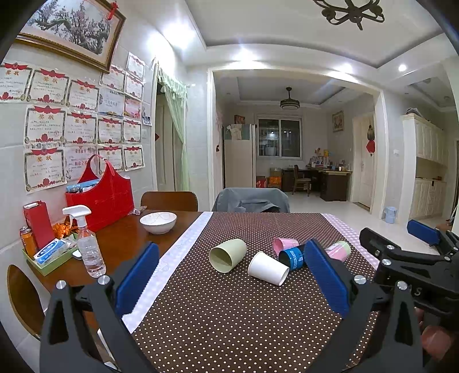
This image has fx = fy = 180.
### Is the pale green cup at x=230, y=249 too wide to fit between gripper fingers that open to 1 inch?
yes

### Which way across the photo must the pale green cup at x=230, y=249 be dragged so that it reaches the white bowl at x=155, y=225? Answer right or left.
left

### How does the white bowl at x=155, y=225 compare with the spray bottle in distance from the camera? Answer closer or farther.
farther

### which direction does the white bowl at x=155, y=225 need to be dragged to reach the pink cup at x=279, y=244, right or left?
right

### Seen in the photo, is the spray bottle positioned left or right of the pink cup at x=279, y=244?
left

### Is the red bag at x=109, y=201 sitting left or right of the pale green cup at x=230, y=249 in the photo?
left

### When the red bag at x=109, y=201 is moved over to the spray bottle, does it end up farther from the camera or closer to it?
closer

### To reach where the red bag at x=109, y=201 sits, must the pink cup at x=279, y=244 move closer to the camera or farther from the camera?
farther

